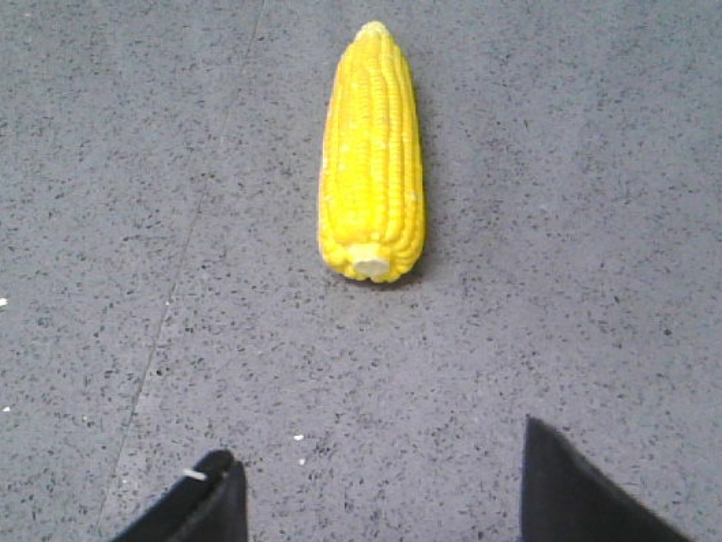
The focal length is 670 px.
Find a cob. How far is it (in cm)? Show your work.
Location: (371, 196)
Edge pixels: (323, 151), (420, 151)
Apparent size = 420 - 323 = 97 px
Actual size ~ 4.8 cm
Depth = focal length * actual size / apparent size = 670 * 4.8 / 97 = 33.2 cm
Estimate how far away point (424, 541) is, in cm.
26.3
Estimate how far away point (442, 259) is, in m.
0.341
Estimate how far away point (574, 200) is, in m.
0.363
